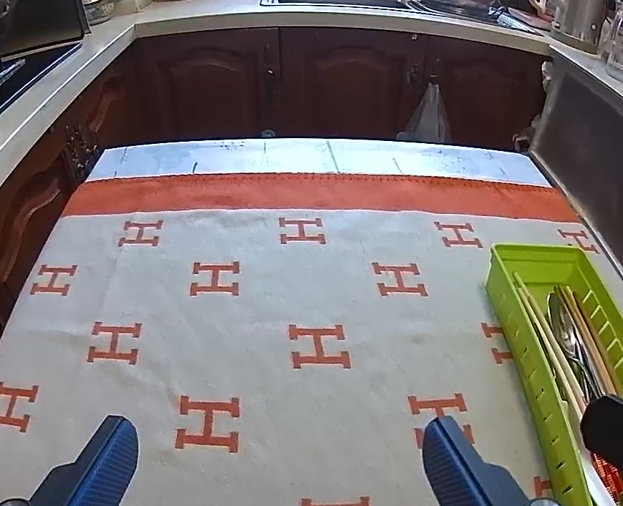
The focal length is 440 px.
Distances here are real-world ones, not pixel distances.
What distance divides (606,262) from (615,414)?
1.471 feet

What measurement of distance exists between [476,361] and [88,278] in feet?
1.23

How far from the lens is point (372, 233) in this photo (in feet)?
1.53

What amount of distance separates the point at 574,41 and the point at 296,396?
1260mm

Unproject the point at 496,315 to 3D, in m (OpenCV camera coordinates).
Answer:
(0.175, 0.056, 0.386)

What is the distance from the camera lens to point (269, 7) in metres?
0.95

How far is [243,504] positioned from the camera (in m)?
0.25

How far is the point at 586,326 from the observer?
14.42 inches

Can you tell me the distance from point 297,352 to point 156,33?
0.91m

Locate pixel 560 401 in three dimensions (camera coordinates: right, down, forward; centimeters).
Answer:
(18.2, 10.2, 26.8)

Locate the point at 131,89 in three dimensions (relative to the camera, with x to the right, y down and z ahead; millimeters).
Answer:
(-424, -405, 949)

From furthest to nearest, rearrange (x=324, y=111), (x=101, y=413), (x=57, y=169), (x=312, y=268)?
1. (x=324, y=111)
2. (x=57, y=169)
3. (x=312, y=268)
4. (x=101, y=413)

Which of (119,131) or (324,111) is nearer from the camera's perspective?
(119,131)

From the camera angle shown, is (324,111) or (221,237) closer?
(221,237)

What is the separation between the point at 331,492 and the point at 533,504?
222 mm

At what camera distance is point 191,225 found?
1.525 feet

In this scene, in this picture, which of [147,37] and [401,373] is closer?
[401,373]

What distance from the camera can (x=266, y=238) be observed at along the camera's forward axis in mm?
452

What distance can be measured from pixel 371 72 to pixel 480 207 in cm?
65.9

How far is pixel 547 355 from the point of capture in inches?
13.16

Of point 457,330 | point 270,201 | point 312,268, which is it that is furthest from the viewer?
point 270,201

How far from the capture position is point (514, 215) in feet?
1.68

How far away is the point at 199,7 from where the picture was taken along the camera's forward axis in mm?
993
